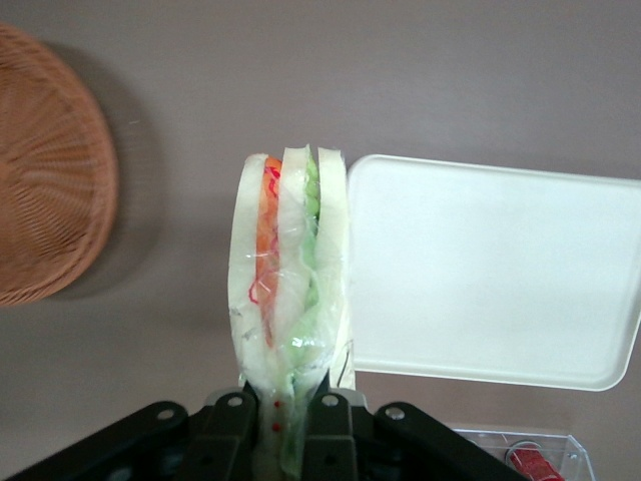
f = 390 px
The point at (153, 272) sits 47.6 centimeters from the camera.
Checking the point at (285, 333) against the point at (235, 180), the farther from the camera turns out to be the point at (235, 180).
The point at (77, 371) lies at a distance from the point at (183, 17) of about 45.4 centimeters.
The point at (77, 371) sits 50.5 centimeters from the camera.
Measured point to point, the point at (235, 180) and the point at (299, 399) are 36.1 centimeters apart.
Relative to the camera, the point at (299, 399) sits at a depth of 12.7 centimeters.
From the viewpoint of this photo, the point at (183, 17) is 41.7 centimeters away.
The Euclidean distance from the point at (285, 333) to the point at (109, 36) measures 44.4 centimeters.
